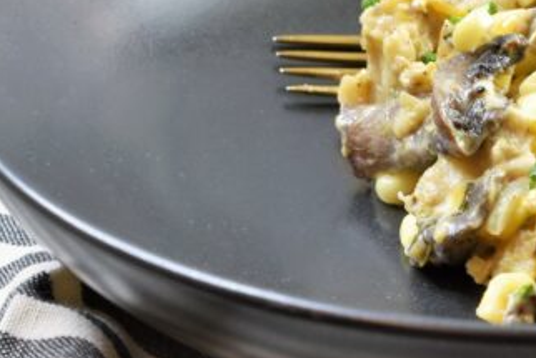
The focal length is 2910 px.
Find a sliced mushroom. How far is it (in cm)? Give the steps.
Position in the image: (471, 94)
Opposite edges: (445, 150), (500, 35)
Span in pixels = sqrt((500 - 445)^2 + (150 - 35)^2) = 127 px
Real span ≈ 2.7 cm
Depth = focal length * real span / span in pixels = 2910 * 2.7 / 127 = 61.9 cm
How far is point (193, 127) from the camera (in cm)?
63.9
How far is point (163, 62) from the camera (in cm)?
65.5
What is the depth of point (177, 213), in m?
0.61
